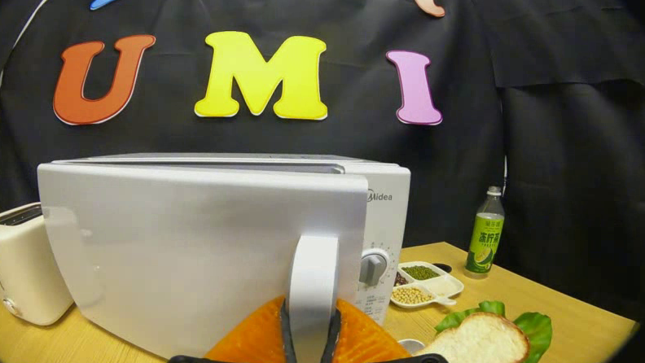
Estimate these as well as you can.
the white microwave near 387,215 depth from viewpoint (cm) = 25
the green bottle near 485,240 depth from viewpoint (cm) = 41
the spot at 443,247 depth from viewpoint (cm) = 63
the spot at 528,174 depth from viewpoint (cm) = 73
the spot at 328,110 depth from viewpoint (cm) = 68
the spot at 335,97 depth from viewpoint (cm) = 69
